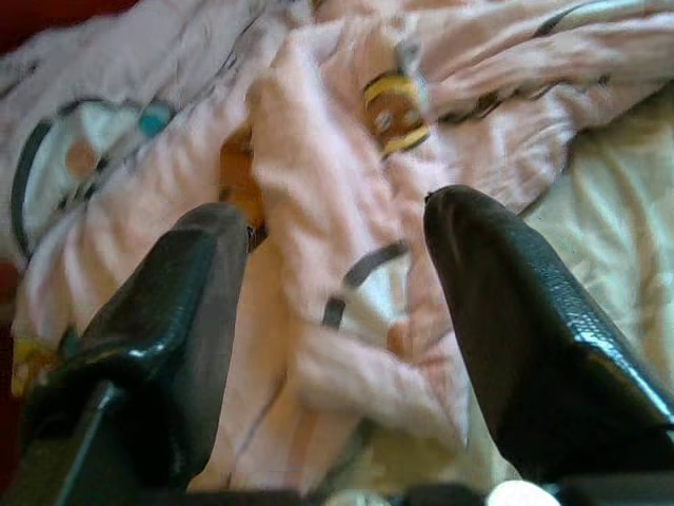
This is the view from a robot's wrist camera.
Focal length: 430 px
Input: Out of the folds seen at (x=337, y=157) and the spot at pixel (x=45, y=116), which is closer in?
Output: The folds seen at (x=337, y=157)
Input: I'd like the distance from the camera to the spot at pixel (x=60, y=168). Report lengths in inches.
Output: 14.6in
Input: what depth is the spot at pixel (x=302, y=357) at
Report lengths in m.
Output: 0.234m
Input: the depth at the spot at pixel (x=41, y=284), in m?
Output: 0.366m
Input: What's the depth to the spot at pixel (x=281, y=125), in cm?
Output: 29.8cm
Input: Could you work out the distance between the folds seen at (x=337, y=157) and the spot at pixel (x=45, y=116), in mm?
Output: 279mm
